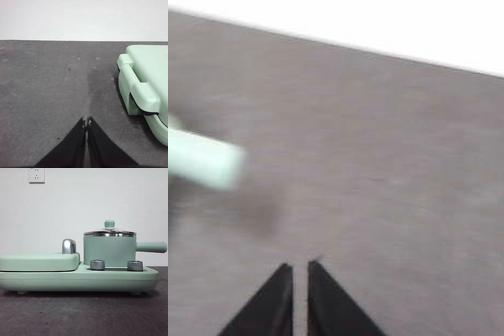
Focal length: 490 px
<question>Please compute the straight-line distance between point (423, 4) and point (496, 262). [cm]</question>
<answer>39.4</answer>
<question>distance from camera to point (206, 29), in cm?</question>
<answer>68.2</answer>
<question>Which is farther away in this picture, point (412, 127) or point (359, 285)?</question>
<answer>point (412, 127)</answer>
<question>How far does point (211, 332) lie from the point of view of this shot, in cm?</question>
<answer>34.2</answer>
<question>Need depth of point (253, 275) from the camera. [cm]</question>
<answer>38.6</answer>
